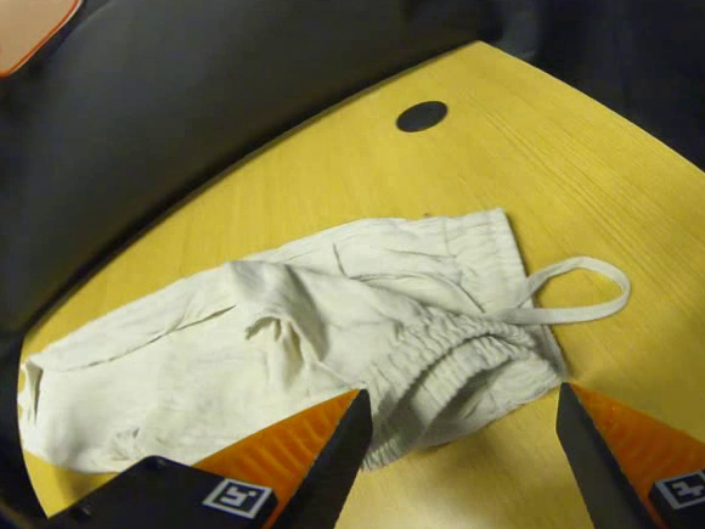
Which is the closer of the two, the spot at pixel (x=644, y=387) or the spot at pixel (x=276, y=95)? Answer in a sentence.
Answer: Checking the spot at pixel (x=644, y=387) against the spot at pixel (x=276, y=95), the one with less depth is the spot at pixel (x=644, y=387).
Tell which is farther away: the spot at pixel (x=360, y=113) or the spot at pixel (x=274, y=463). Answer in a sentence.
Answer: Of the pair the spot at pixel (x=360, y=113) and the spot at pixel (x=274, y=463), the one farther out is the spot at pixel (x=360, y=113).
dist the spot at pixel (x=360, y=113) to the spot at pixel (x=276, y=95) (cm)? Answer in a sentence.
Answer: The spot at pixel (x=276, y=95) lies at a distance from the spot at pixel (x=360, y=113) of about 10.3 cm.
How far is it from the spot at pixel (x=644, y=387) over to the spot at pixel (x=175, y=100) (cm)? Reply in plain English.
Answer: Straight-line distance, the spot at pixel (x=644, y=387) to the spot at pixel (x=175, y=100): 47.4 cm.
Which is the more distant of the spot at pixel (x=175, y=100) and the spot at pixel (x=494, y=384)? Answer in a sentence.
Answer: In terms of distance to the camera, between the spot at pixel (x=175, y=100) and the spot at pixel (x=494, y=384) the larger belongs to the spot at pixel (x=175, y=100).
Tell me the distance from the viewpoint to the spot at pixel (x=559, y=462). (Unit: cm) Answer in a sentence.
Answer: In this image, the depth of the spot at pixel (x=559, y=462) is roughly 14.1 cm.
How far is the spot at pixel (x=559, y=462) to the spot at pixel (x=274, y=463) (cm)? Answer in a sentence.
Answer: The spot at pixel (x=559, y=462) and the spot at pixel (x=274, y=463) sit about 12.9 cm from each other.
